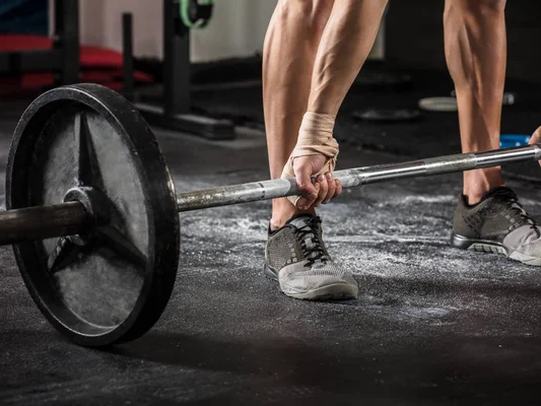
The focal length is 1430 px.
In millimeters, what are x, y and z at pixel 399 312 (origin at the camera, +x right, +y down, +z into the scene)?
(232, 196, 2574)

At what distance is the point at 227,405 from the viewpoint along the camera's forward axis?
1.96 meters

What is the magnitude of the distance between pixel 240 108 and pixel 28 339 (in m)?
4.08

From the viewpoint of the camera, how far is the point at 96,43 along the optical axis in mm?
7927

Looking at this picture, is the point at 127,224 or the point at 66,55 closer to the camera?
the point at 127,224

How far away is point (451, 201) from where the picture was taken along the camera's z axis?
3.90 metres

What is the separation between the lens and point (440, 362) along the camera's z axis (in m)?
2.21

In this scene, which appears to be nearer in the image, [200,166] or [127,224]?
[127,224]

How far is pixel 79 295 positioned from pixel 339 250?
37.4 inches

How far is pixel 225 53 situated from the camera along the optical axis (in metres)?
7.81

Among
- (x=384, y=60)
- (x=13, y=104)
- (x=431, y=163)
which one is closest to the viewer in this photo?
(x=431, y=163)

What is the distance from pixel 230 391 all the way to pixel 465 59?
4.49ft

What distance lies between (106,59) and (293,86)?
4693mm

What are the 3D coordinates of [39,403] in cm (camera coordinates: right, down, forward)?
(-32, 28, 196)

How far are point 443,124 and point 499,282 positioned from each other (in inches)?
112

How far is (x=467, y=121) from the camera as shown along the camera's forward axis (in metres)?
3.19

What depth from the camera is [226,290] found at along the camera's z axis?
2748mm

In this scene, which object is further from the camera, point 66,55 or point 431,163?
point 66,55

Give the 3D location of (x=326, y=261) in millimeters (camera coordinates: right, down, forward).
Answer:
(108, 113, 2767)

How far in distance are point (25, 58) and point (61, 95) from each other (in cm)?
448

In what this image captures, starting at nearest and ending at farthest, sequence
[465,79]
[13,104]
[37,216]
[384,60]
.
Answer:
[37,216]
[465,79]
[13,104]
[384,60]

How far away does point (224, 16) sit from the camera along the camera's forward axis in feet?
25.4

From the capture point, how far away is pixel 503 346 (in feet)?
7.60
